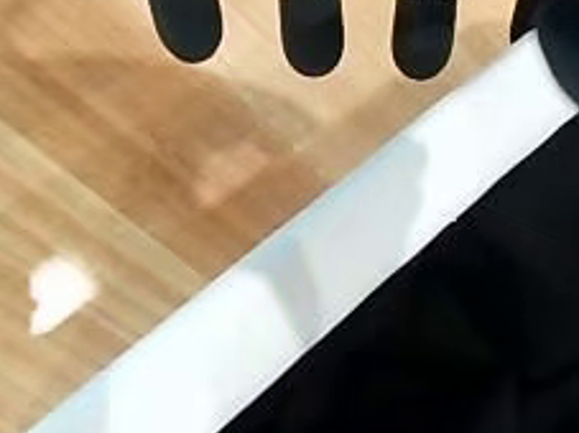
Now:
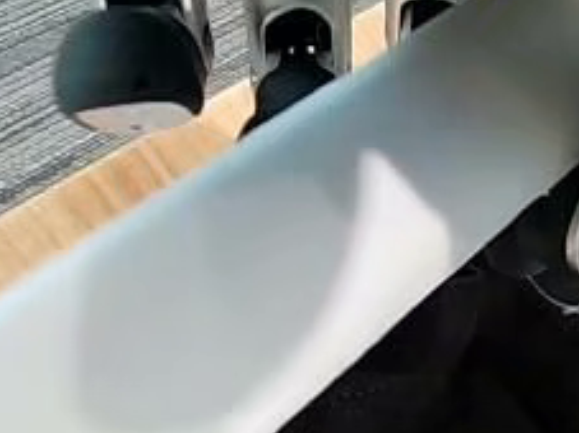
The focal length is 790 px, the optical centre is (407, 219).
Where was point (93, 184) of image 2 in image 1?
out of view
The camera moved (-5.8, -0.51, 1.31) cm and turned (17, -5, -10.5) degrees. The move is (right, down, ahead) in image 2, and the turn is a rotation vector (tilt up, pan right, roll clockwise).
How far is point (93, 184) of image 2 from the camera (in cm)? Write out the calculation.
In image 1: out of view, so can't triangulate
Estimated depth ≈ 20.1 cm
